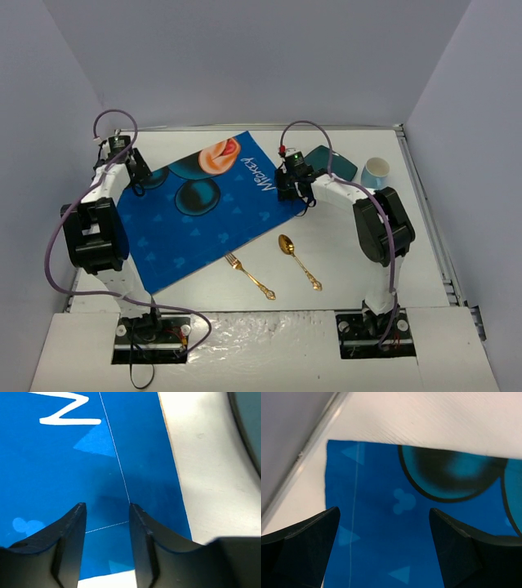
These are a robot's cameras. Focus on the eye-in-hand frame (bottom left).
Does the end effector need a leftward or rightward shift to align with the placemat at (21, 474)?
left
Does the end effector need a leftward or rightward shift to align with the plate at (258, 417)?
right
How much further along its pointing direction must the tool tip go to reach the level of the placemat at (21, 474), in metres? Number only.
0.040
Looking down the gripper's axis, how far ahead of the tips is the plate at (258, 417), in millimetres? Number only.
36
